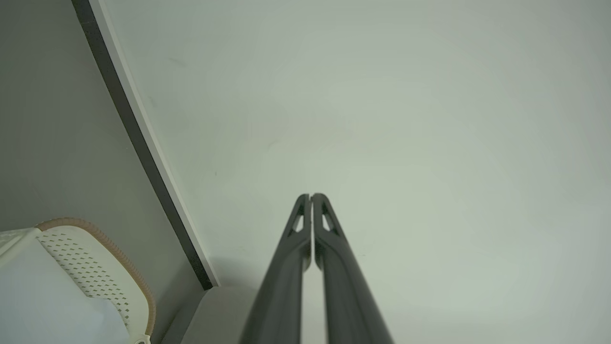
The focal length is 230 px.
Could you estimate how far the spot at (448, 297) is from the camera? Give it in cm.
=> 82.5 centimeters
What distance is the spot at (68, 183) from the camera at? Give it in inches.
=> 17.3 inches
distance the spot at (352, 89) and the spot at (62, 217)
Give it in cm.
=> 64.1 centimeters
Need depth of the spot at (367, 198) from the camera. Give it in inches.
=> 25.6 inches
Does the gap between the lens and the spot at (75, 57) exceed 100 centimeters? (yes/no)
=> no
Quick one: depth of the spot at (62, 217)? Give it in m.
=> 0.421 meters
